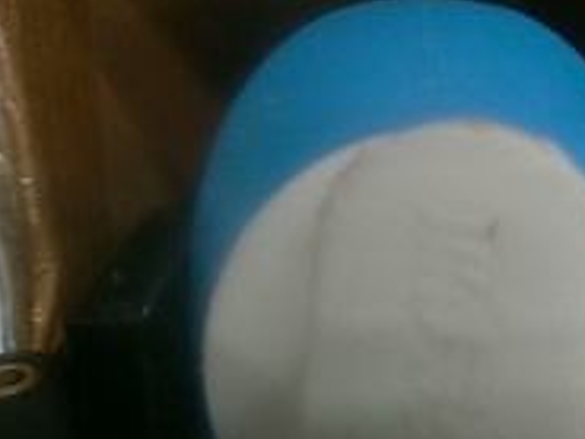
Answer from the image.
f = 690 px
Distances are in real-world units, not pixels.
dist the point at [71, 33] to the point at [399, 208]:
3 inches.
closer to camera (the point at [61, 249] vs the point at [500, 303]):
The point at [500, 303].
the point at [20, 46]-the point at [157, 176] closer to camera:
The point at [20, 46].
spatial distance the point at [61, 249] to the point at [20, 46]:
1 inch.
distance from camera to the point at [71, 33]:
4 inches.
